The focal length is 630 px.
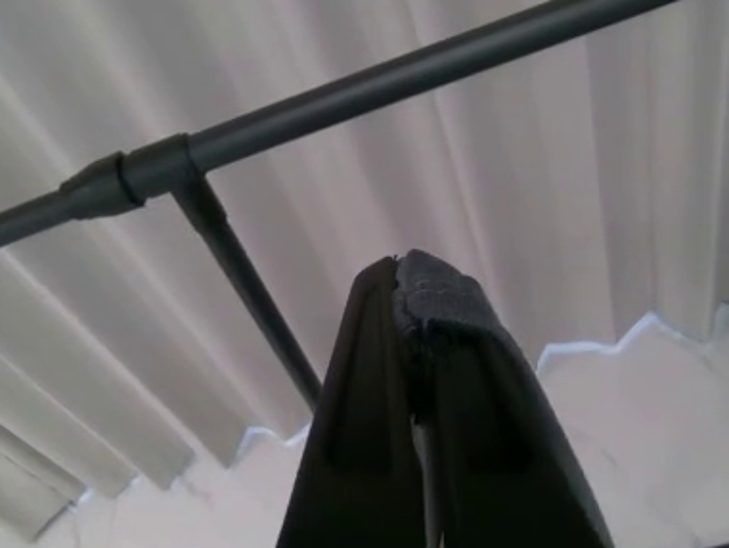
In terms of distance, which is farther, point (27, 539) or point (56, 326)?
point (27, 539)

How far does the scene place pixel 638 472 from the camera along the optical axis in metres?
1.264

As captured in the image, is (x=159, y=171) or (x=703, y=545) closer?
(x=159, y=171)

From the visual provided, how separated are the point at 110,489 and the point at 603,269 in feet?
4.383

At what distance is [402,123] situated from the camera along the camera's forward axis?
1045 millimetres

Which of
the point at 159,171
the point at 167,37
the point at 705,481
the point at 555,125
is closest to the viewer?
the point at 159,171

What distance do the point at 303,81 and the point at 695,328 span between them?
1040 millimetres

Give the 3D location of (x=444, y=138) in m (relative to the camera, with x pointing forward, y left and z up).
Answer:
(1.064, -0.135, 0.228)

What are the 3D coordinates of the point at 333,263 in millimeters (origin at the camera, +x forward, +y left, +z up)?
(1241, 62, 20)

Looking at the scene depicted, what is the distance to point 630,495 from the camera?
1.237 m

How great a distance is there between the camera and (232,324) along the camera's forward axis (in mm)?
1321

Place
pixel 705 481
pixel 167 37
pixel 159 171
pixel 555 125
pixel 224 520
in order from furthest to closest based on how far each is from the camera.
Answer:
pixel 224 520
pixel 705 481
pixel 555 125
pixel 167 37
pixel 159 171

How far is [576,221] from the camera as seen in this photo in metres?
1.224

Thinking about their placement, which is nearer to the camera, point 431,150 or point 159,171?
point 159,171

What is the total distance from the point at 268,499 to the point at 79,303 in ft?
2.140

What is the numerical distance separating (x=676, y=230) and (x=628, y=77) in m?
0.376

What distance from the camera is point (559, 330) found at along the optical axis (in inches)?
57.82

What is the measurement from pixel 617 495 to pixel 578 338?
381 millimetres

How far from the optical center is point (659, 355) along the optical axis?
1.430 metres

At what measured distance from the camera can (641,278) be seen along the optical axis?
4.495 ft

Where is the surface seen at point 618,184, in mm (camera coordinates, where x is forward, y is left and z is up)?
(1168, -472, 165)

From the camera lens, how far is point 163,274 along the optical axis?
1195 millimetres

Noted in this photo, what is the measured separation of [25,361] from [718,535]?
1.389 meters
